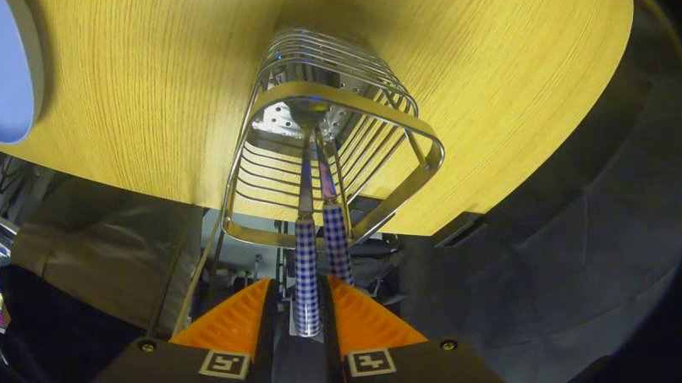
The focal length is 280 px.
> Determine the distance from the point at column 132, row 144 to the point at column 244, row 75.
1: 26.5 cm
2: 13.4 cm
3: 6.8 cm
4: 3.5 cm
2
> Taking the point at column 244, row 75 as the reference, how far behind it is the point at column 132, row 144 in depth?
3.3 cm.
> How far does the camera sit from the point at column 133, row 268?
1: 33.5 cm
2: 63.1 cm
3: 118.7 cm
1
